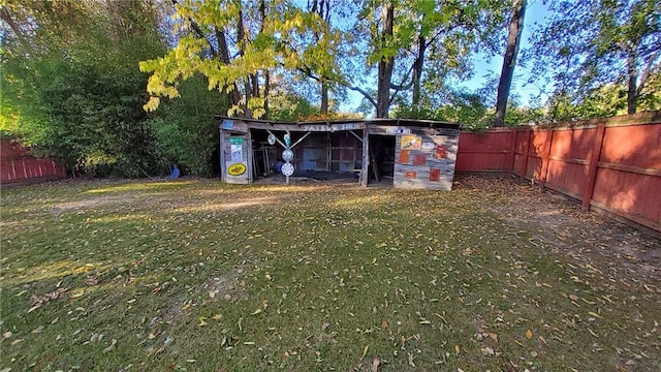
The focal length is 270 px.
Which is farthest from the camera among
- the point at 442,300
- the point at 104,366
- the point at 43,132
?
the point at 43,132

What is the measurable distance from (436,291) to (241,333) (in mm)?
2077

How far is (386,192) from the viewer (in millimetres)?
8094

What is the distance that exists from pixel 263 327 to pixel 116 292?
1.79 m

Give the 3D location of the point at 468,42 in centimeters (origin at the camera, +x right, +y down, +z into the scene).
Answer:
(684, -709, 1348)

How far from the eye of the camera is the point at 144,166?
10.3m

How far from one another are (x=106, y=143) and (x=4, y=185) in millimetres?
2853

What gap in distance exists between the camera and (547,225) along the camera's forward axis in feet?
16.5

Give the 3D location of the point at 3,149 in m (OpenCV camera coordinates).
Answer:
(-10.15, -1.14, 8.45)

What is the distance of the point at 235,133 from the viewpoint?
31.5 ft

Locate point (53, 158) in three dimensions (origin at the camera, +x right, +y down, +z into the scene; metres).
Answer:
(-9.48, -0.94, 9.30)

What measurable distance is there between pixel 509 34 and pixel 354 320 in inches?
502

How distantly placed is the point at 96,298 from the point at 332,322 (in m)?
2.50

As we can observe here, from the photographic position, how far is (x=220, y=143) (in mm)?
9898

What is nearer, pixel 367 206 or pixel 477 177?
pixel 367 206

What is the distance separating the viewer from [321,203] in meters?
6.78

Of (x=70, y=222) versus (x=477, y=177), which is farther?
(x=477, y=177)

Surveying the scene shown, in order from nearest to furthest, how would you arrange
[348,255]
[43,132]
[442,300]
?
[442,300], [348,255], [43,132]

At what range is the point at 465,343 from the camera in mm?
2322

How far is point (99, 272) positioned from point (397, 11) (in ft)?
42.4

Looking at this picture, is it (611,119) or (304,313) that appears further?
(611,119)

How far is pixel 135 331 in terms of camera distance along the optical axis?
2438 mm

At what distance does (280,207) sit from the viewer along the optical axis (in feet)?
20.8
